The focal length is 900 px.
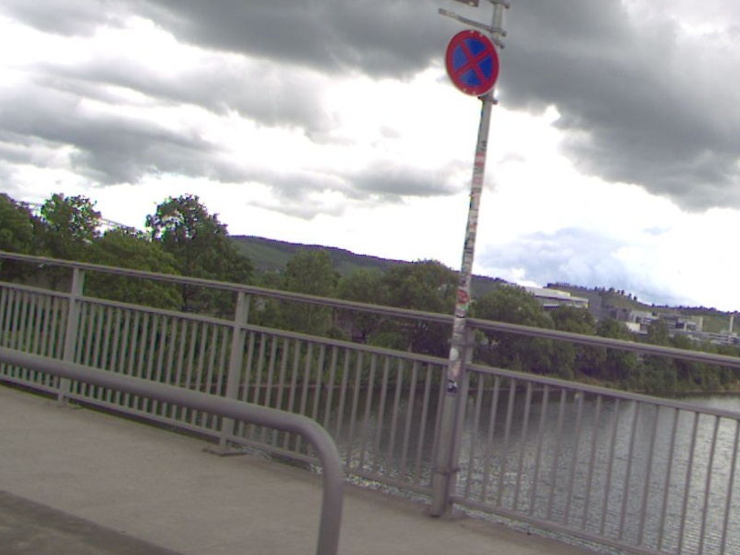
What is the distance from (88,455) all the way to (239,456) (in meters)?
1.08

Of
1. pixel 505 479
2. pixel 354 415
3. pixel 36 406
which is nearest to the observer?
pixel 505 479

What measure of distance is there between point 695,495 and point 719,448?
337 millimetres

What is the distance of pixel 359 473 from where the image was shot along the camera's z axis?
21.7 ft

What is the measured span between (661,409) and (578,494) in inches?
30.7

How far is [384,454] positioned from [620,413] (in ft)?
6.45

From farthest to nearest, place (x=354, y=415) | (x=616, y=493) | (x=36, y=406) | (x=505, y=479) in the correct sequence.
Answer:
1. (x=36, y=406)
2. (x=354, y=415)
3. (x=505, y=479)
4. (x=616, y=493)

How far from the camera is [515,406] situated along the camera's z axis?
19.0 feet

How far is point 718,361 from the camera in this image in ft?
15.9

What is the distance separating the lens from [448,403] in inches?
241

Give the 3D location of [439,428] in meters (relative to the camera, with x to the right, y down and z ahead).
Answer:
(0.47, 0.96, 5.99)

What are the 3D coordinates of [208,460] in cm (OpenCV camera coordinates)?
(-123, 139, 743)

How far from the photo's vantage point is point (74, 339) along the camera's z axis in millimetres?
9066

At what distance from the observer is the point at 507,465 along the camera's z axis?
19.0ft

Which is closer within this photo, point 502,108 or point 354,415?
point 502,108

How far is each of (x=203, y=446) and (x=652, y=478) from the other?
4278mm

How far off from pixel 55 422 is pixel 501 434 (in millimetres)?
4478

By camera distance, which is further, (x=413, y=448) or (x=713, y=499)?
(x=413, y=448)

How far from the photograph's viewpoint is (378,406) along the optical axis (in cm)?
674

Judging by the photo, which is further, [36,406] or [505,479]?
[36,406]

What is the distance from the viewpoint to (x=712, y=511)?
186 inches

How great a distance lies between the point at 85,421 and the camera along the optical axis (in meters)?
8.70

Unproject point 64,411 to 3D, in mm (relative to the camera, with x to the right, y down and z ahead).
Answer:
(-2753, 1215, 9090)
